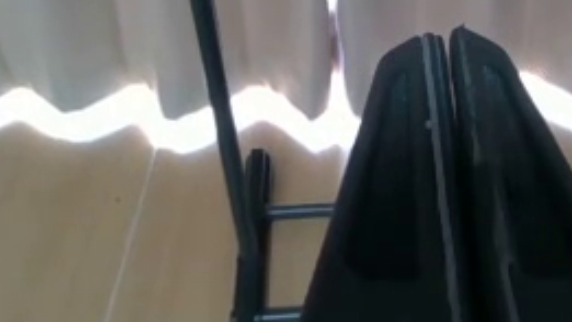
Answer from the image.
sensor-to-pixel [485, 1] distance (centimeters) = 100
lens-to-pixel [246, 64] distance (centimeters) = 114
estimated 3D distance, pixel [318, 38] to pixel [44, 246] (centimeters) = 51
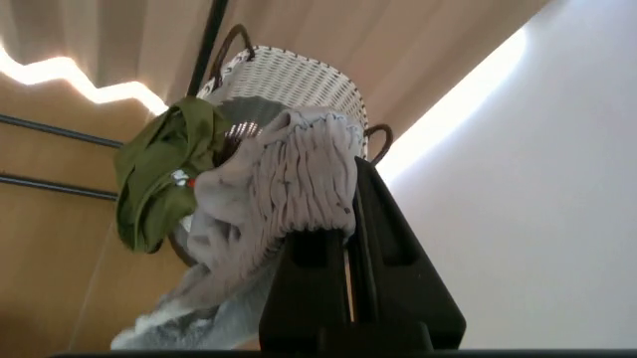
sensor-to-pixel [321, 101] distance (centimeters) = 84
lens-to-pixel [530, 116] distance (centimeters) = 79
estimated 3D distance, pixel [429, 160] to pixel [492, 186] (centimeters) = 22
